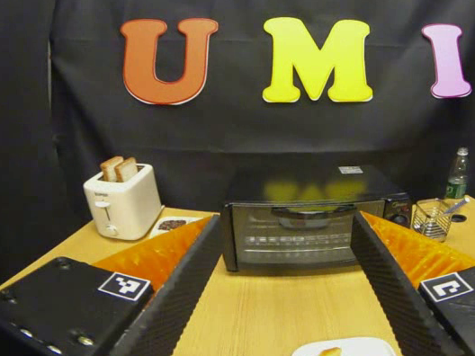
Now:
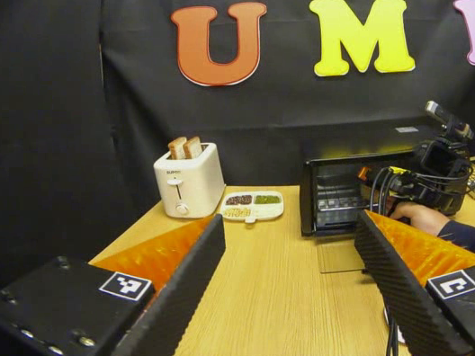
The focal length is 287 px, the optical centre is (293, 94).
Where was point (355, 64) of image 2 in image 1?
[307, 91]
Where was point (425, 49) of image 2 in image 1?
[386, 79]
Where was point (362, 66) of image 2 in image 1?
[314, 94]
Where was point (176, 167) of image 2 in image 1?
[105, 190]
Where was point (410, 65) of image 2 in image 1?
[367, 95]
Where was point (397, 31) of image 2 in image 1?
[356, 57]
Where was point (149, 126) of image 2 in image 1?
[93, 139]
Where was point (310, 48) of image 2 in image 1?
[261, 72]
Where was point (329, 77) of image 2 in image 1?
[278, 104]
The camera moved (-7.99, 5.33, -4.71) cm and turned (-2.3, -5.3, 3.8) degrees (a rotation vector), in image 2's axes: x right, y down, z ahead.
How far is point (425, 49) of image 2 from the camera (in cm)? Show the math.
Match in image 1: (386, 79)
Lens distortion: too large to triangulate
Depth by eye ~ 86.5 cm
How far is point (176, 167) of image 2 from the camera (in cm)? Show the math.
Match in image 1: (105, 190)
Lens distortion: too large to triangulate
Depth by eye ~ 53.5 cm
